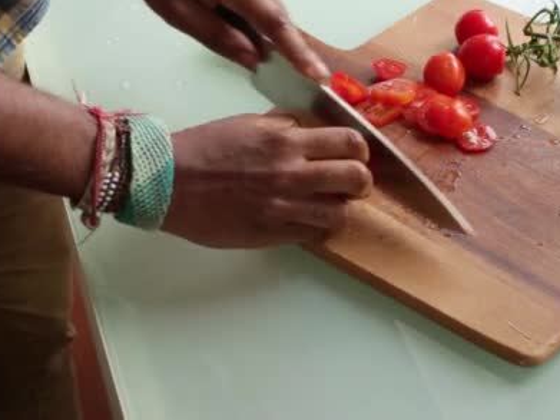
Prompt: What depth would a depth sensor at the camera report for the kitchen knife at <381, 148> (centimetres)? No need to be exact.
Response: 86 centimetres

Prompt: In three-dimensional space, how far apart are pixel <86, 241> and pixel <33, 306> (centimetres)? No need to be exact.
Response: 17 centimetres

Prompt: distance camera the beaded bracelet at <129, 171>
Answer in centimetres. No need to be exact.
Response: 80 centimetres

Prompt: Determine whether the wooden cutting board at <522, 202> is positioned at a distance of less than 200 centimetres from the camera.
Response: yes

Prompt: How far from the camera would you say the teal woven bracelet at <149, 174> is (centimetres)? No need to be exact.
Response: 80 centimetres

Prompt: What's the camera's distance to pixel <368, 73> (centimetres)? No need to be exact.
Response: 101 centimetres

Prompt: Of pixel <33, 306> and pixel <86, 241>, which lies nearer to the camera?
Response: pixel <86, 241>

